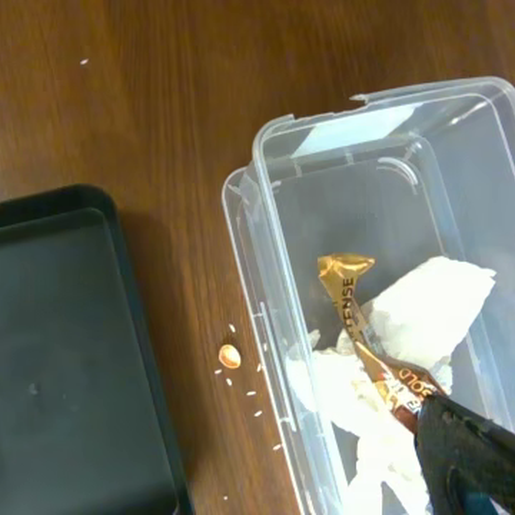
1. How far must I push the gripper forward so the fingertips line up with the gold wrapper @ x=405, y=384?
about 7.5 in
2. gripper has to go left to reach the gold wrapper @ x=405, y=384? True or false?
false
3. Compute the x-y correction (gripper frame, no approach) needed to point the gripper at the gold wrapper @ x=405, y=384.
right by 6.0 in / down by 6.2 in
